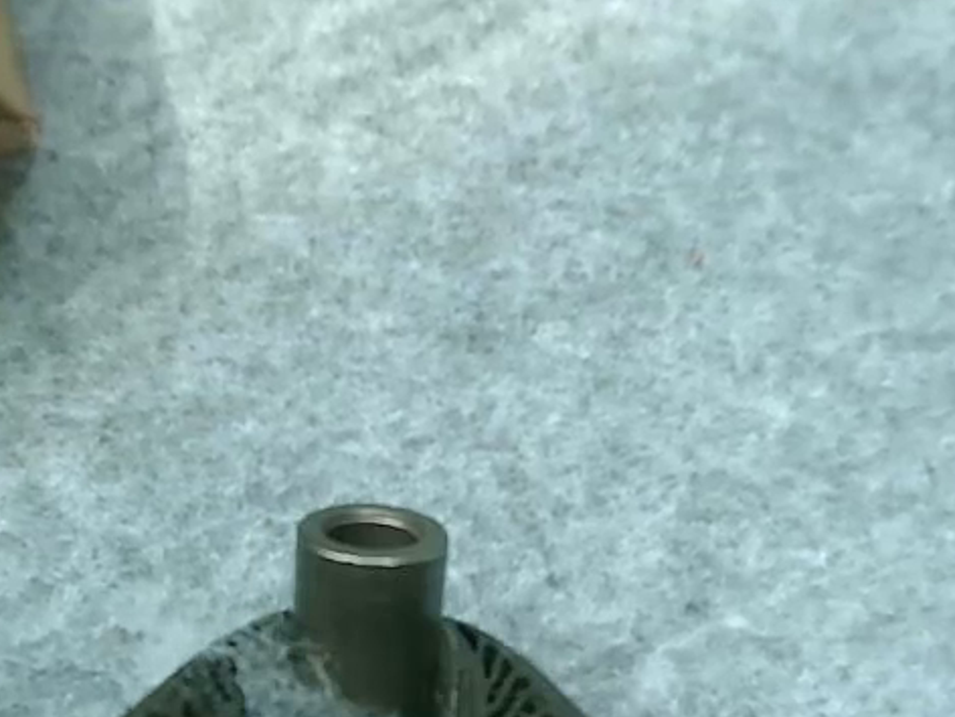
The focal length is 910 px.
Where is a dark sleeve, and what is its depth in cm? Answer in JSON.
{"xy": [371, 570], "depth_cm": 10.2}
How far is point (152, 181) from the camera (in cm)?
14.4
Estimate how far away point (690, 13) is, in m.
0.14
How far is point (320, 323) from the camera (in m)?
0.14
